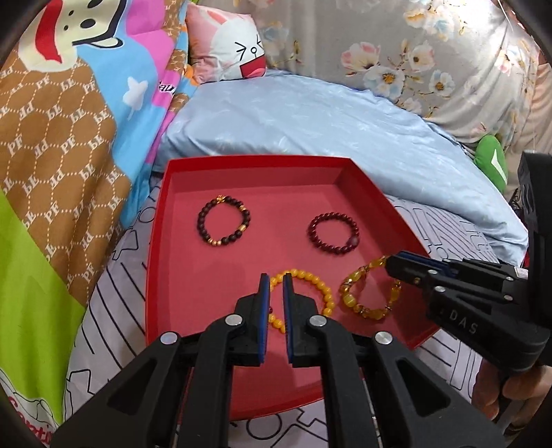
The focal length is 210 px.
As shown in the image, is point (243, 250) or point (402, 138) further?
point (402, 138)

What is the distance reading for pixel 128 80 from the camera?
16.8cm

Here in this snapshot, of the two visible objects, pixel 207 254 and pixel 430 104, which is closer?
pixel 207 254

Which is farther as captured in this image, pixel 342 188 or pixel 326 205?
pixel 342 188

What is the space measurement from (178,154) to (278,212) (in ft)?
0.619

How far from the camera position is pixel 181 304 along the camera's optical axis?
154mm

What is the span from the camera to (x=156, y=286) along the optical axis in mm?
129

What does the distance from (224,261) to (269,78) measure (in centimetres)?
78.4

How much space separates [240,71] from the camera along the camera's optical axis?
24.11 inches

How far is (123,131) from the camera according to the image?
0.189 metres

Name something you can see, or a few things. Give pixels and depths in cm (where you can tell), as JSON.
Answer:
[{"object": "colourful monkey-print quilt", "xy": [62, 145]}, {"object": "flowered curtain", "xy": [397, 45]}, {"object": "dark red bracelet", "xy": [334, 233]}, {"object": "red tray", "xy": [159, 262], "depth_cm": 14.7}, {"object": "green soft toy", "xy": [490, 165]}, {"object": "small pink cushion", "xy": [228, 48], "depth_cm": 51.1}]

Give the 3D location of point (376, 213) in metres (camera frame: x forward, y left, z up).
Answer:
(0.238, -0.123, 0.014)

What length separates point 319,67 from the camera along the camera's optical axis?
0.781 m

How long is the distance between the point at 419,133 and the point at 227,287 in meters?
0.869

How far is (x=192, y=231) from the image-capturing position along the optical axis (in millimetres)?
207

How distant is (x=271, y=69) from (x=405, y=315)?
1.051 metres

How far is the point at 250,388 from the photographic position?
11.8 cm

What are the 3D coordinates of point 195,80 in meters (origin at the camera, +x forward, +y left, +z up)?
(0.524, 0.252, 0.455)
